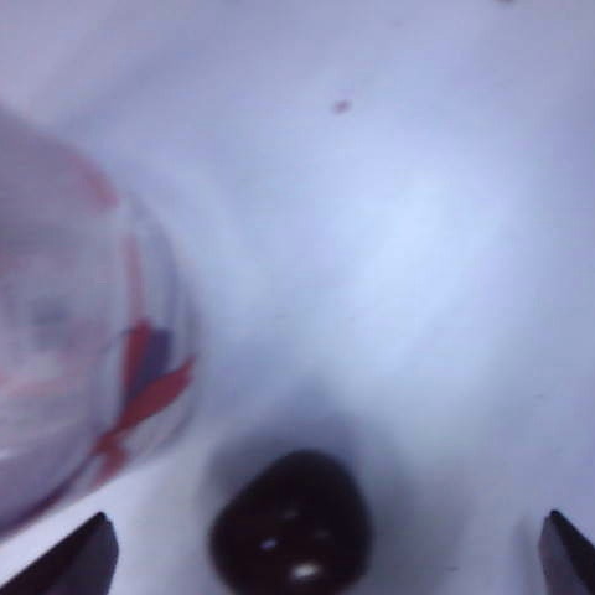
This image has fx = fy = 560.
**Question:** How far is the cherry from the fingertips, broken down into sideways, up-down and forward-back in inches? Tell me briefly.
**Answer:** Reaching the cherry means the fingers travel 0.3 inches left, 0.2 inches down and 0.1 inches forward.

